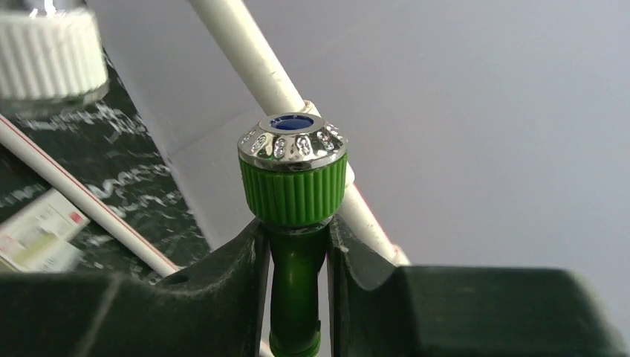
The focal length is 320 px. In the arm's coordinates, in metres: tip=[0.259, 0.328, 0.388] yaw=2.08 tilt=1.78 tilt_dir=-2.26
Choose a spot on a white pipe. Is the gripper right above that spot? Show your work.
White pipe: at (226, 18)
Where the gripper would land: left of the picture
Error right in the picture ≈ -0.094 m, ignoring height (the point only appears right of the landing spot because of the viewpoint)
Error up in the picture ≈ 0.070 m
Picture right, in the arm's axes = (cos(yaw), sin(yaw)) = (cos(2.08), sin(2.08)) = (-0.487, 0.873)
Picture up, in the arm's axes = (-sin(yaw), cos(yaw)) = (-0.873, -0.487)
Move = error right × picture right + error up × picture up = -0.094 × (-0.487, 0.873) + 0.070 × (-0.873, -0.487) = (-0.015, -0.116) m
Target = tip + move = (0.259, 0.328) + (-0.015, -0.116) = (0.244, 0.212) m
Distance to move = √((-0.015)² + (-0.116)²) = 0.117 m
Lined up (within 0.02 m)? 0.117 ≥ 0.02, so no
